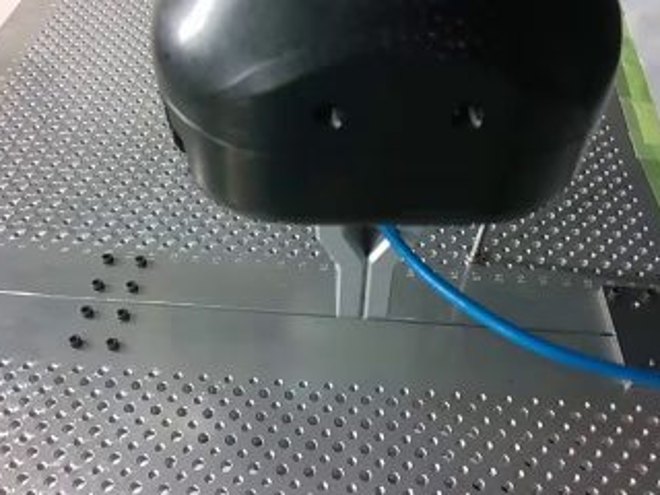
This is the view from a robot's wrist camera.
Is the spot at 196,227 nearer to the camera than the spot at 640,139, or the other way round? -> the spot at 196,227
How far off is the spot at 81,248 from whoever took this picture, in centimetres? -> 57.9 centimeters
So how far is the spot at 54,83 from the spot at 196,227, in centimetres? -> 30.8 centimeters
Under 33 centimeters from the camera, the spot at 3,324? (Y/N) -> N
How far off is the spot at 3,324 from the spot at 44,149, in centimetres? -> 23.2 centimeters
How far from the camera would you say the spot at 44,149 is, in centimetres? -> 67.3 centimeters
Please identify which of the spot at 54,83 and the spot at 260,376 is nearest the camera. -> the spot at 260,376
